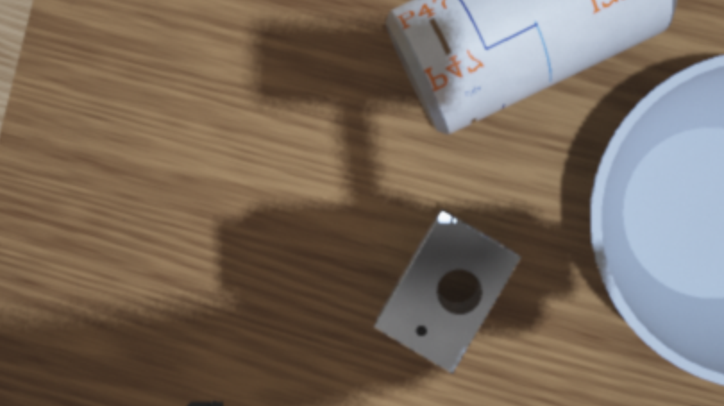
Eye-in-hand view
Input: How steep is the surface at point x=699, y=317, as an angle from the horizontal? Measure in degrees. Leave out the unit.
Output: 57
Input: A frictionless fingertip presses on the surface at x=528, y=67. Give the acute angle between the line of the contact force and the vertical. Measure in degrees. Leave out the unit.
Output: 44
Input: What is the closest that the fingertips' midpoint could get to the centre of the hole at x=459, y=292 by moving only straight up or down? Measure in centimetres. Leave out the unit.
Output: 1.3
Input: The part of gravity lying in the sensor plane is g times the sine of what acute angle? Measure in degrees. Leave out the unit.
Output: 7
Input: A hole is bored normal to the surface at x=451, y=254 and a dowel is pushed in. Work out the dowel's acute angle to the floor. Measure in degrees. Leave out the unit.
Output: 90
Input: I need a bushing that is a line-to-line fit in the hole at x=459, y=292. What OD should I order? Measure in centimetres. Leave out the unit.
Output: 2.3
